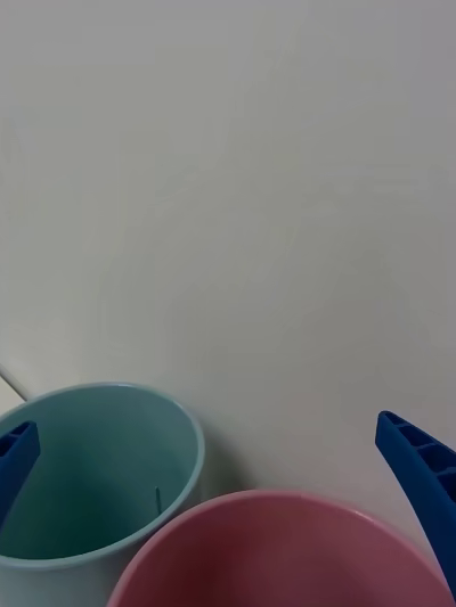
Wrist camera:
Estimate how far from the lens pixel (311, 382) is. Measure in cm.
approx. 27.1 centimeters
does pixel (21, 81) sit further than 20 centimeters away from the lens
yes
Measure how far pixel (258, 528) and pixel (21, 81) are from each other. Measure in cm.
approx. 43.4 centimeters
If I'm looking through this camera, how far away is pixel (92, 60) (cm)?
approx. 32.6 centimeters
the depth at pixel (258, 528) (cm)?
approx. 26.4 centimeters
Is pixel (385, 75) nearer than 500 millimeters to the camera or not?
yes
